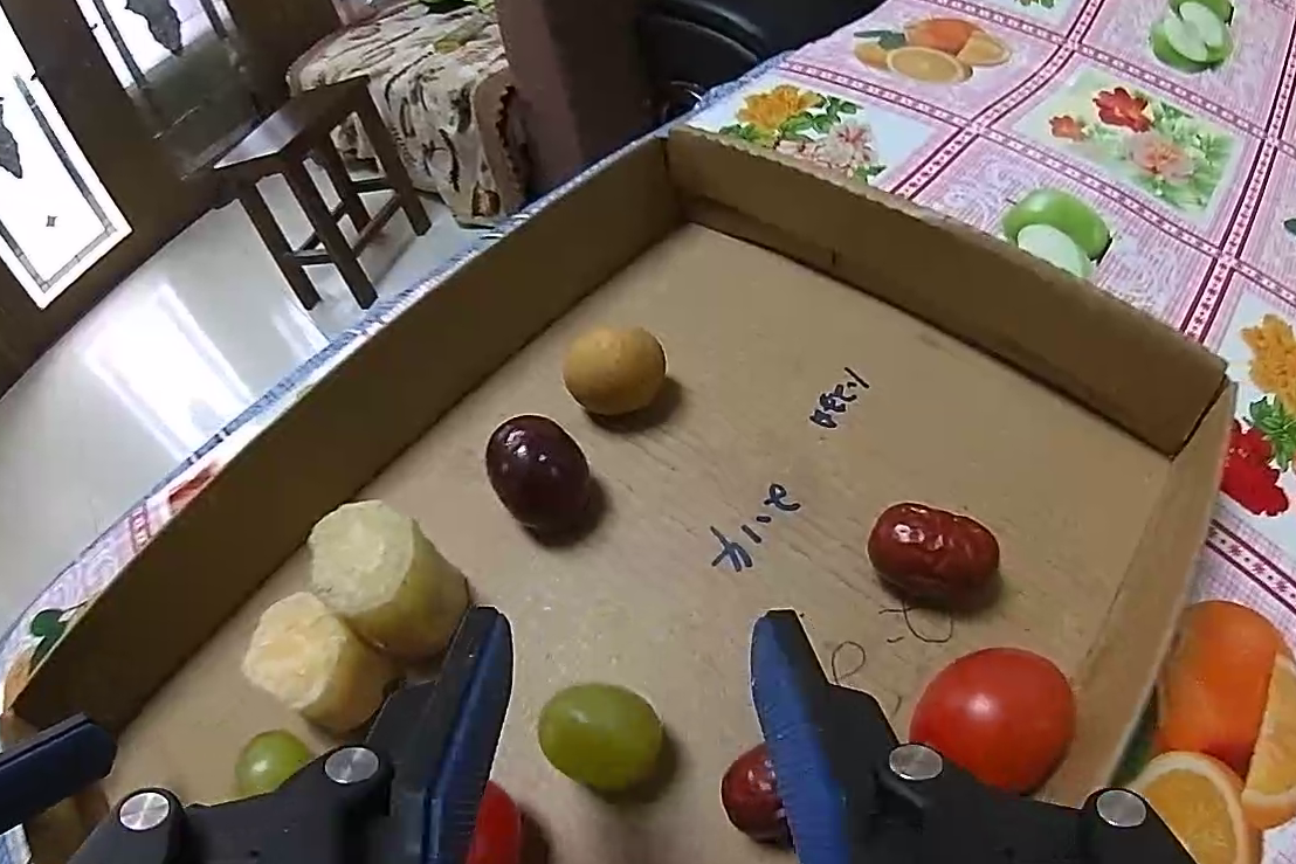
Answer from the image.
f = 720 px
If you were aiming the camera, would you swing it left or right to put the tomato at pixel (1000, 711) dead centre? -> right
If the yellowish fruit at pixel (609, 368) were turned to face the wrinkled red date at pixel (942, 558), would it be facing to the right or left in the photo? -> right
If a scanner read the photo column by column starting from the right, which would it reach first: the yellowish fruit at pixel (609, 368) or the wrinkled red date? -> the wrinkled red date
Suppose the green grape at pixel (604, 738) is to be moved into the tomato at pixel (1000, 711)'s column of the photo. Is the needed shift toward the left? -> no
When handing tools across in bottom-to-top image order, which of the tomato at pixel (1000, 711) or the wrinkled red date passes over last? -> the wrinkled red date
